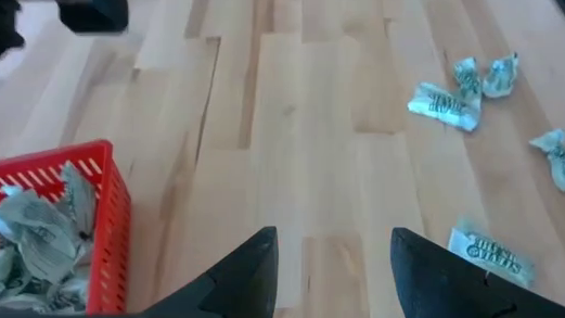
Do we move right or left to line up with the red basket at 31,170? Tell me briefly. -> Left for the red basket at 31,170.
How far must I push the gripper forward so the fingertips line up with the red basket at 31,170? Tell me briefly. -> 13.1cm ahead.
